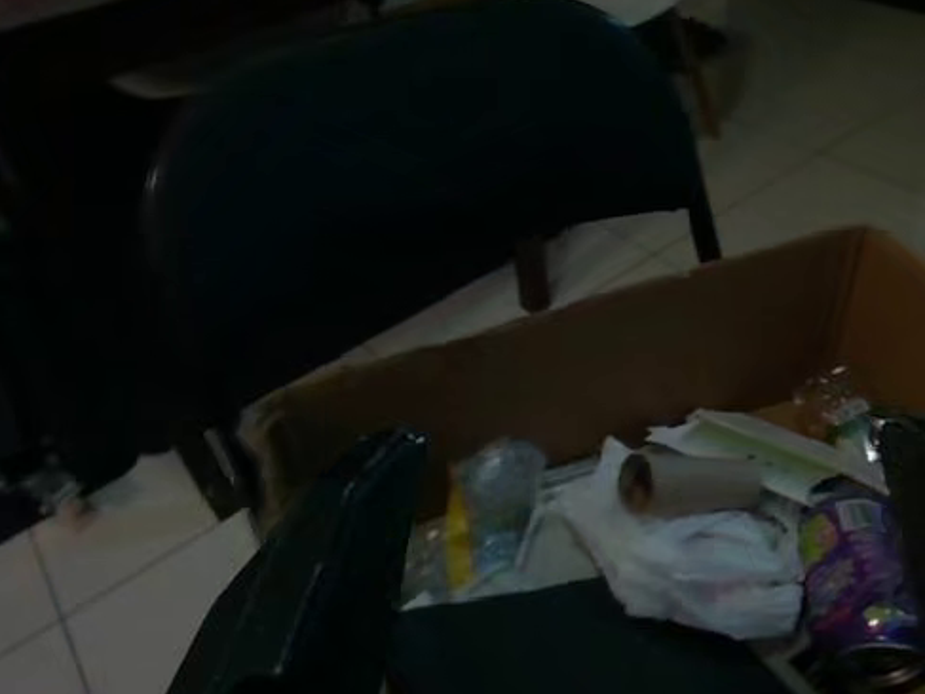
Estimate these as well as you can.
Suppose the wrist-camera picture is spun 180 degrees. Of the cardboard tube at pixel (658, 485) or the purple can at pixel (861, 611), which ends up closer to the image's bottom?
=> The cardboard tube.
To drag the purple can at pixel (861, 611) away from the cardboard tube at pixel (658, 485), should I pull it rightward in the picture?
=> Yes.
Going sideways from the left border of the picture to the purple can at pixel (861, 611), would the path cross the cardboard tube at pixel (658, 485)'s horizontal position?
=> Yes.
